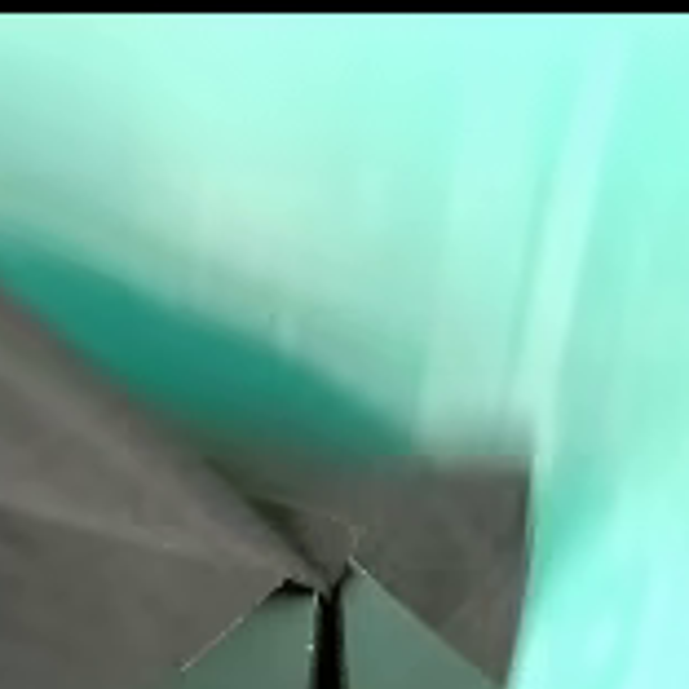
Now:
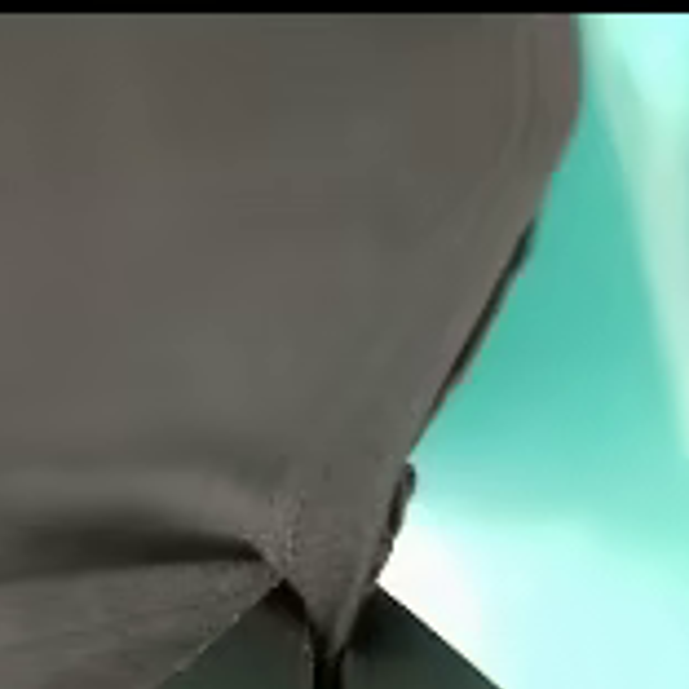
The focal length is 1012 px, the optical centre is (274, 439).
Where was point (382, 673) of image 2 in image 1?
on the gripper
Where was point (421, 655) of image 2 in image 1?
on the gripper
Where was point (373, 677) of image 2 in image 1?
on the gripper
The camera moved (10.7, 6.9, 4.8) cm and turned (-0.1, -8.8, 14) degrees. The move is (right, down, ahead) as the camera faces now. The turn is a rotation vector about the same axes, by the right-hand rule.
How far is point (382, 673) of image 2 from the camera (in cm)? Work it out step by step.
Match in image 1: it moves with the camera, so can't triangulate
Estimated depth ≈ 12.7 cm
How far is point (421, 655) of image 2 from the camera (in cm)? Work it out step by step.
Match in image 1: it moves with the camera, so can't triangulate
Estimated depth ≈ 13.0 cm
